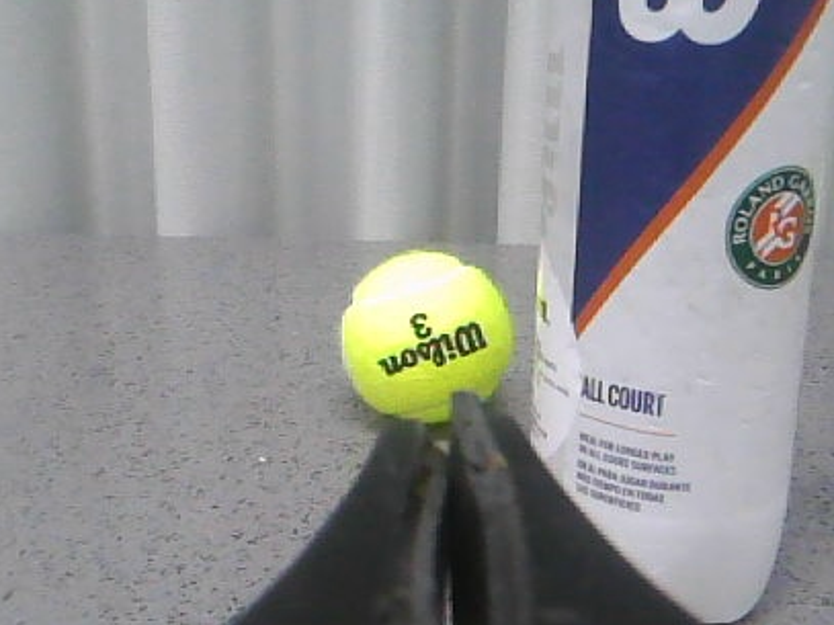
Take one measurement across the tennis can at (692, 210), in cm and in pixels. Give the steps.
Physical span: about 6.8 cm
Edge pixels: (543, 202), (816, 218)
Apparent span = sqrt((816 - 543)^2 + (218 - 202)^2) = 273 px
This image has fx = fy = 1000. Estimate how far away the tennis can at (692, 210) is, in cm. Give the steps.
Distance from the camera = focal length * physical span / apparent span = 1000 * 6.8 / 273 = 24.9 cm
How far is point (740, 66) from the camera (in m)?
0.231
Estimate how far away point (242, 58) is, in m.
0.671
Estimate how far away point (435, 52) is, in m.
0.671
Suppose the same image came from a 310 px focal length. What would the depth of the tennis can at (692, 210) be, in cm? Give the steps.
Distance from the camera = focal length * physical span / apparent span = 310 * 6.8 / 273 = 7.7 cm
